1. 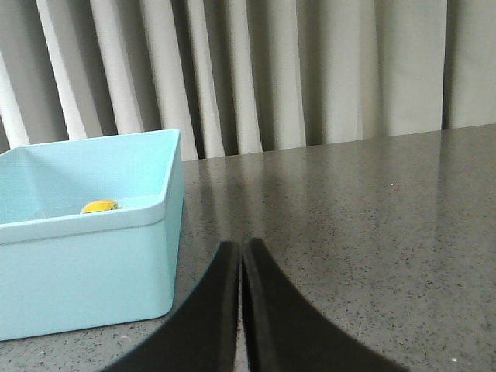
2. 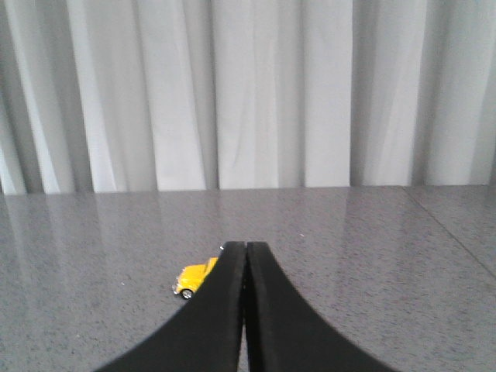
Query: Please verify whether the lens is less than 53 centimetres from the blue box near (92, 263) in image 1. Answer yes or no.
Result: Yes
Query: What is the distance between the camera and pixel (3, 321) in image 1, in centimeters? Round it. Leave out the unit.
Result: 29
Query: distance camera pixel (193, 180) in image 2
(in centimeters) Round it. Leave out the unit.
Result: 81
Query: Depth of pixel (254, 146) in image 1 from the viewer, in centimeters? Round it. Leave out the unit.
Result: 79
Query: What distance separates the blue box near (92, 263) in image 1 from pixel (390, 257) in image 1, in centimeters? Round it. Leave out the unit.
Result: 26
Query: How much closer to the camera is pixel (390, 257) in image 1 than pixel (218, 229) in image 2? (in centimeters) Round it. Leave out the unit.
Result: 28
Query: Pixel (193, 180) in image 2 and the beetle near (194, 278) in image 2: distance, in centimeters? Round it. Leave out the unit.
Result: 36
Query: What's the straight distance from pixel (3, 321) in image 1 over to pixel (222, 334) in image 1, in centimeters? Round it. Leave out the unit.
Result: 30
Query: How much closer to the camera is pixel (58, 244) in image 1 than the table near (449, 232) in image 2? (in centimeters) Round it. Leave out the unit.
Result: 35
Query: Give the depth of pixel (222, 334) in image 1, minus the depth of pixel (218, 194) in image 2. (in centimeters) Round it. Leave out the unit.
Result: -72
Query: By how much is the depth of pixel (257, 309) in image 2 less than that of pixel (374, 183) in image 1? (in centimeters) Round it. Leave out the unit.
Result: 47
